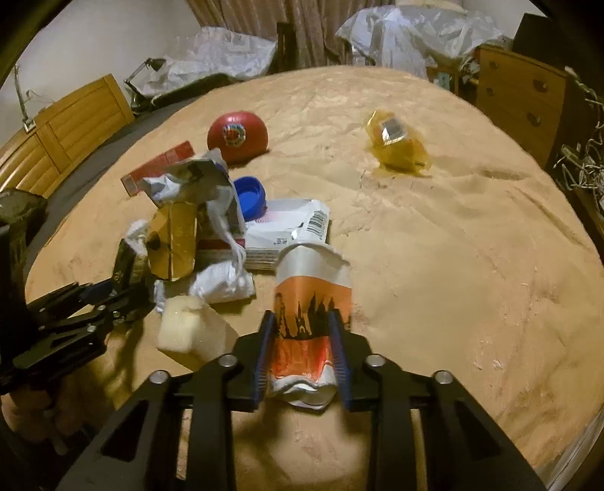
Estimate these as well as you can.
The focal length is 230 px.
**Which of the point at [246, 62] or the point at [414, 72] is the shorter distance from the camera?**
The point at [414, 72]

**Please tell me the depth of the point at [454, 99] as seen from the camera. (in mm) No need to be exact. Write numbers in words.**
Four hundred nine millimetres

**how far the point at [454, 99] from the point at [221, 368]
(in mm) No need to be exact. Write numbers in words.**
Seven hundred fourteen millimetres

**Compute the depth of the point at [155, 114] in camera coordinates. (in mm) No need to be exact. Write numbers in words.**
One thousand seventeen millimetres

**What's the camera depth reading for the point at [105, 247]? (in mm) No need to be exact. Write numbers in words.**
Two hundred twenty-two millimetres

